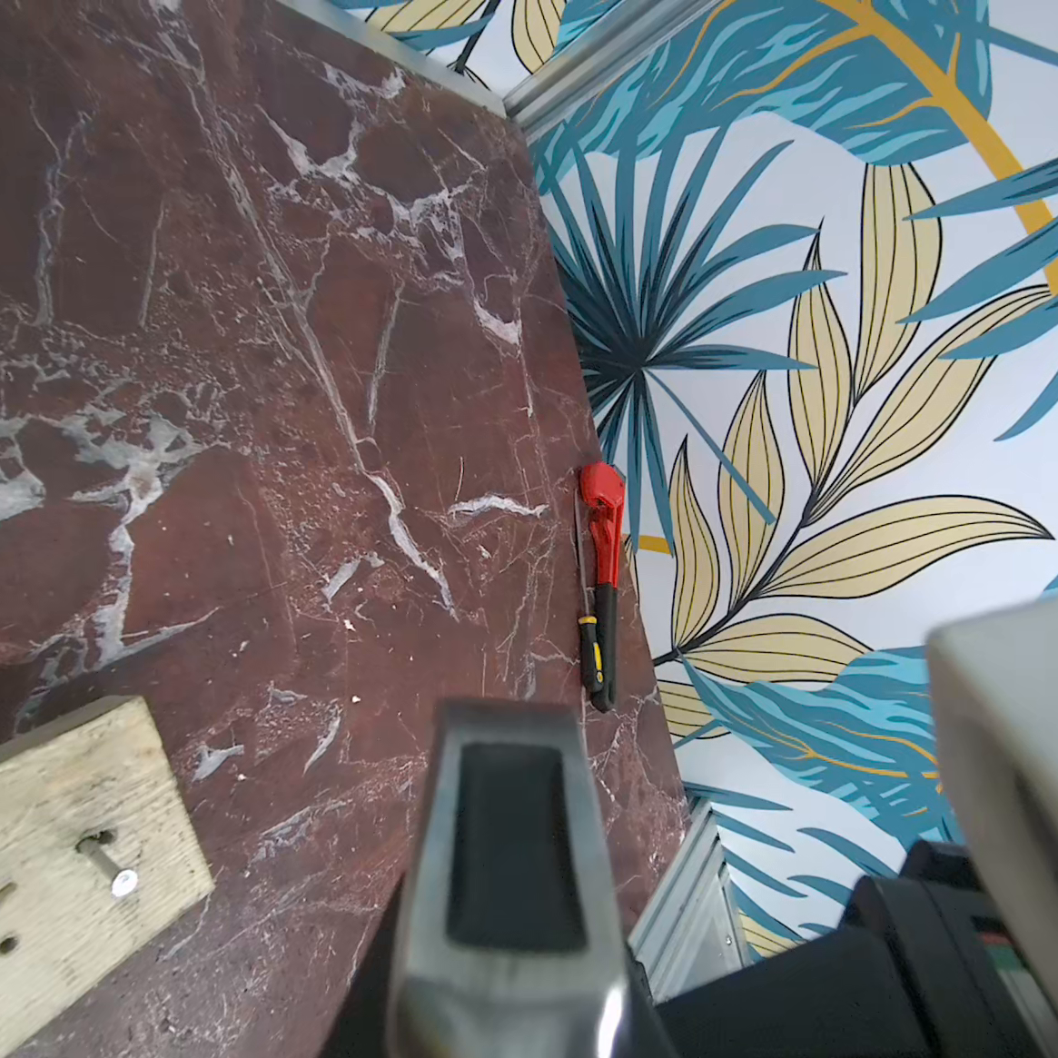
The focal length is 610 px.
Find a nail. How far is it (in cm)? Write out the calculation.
Pixel: (90, 849)
Opposite edges: (87, 837), (130, 892)
Size in pixels = sqrt((130 - 87)^2 + (892 - 837)^2) = 70 px
Real size ≈ 2.5 cm
Depth = focal length * real size / size in pixels = 610 * 2.5 / 70 = 21.8 cm
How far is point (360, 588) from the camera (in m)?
0.371
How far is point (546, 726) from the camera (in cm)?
8.2
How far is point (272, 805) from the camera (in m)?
0.308
